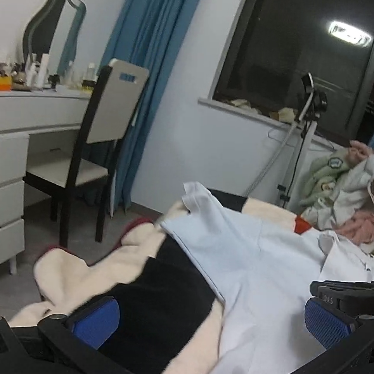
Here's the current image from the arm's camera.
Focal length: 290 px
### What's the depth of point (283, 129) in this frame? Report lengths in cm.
156.0 cm

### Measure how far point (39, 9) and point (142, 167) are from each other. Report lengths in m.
1.182 m

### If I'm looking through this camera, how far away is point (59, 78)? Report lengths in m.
1.378 m

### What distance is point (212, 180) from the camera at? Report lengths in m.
1.742 m

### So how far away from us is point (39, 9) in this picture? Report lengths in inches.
39.8 in

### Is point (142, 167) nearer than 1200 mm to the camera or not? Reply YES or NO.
NO

